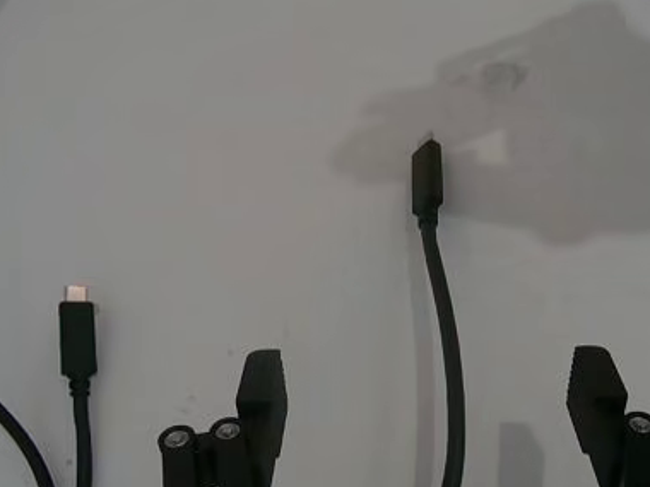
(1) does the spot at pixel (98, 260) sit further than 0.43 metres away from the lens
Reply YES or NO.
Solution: NO
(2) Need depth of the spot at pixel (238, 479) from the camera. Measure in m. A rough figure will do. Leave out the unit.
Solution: 0.14
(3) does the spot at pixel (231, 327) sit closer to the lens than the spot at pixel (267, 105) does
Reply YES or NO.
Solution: YES
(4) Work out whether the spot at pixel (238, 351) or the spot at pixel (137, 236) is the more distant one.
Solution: spot at pixel (137, 236)
